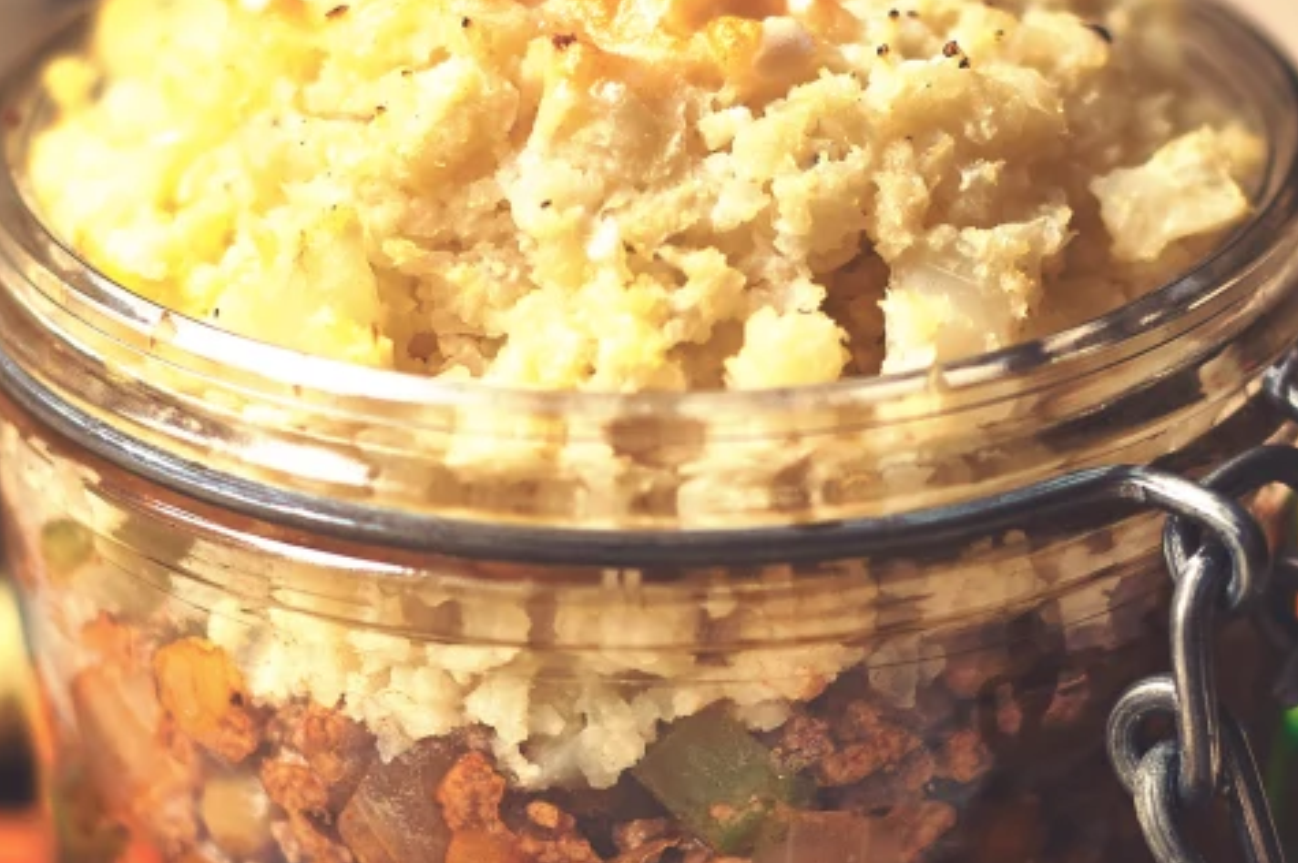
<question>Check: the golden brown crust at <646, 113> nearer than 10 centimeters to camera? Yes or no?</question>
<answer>No.</answer>
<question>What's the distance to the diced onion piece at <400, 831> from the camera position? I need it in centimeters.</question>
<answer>22.1 centimeters, roughly.</answer>
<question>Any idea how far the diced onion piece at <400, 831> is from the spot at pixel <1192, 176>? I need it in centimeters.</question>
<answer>Roughly 6.7 centimeters in a straight line.</answer>
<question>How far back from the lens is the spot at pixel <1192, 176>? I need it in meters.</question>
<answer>I'd say 0.230 meters.</answer>
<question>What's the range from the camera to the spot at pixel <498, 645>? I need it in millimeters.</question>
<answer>It's 215 millimeters away.</answer>
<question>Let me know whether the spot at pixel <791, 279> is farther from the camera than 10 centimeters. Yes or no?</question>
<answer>Yes.</answer>
